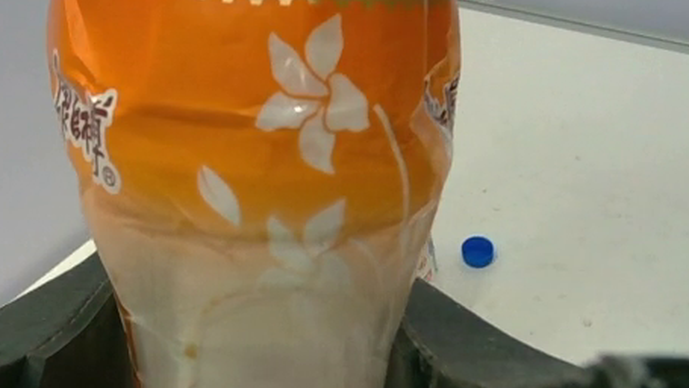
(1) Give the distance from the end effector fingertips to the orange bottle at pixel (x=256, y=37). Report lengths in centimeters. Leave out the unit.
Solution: 9.1
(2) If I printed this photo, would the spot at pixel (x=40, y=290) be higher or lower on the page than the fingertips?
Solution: lower
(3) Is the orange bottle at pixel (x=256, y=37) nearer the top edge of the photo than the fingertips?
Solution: yes
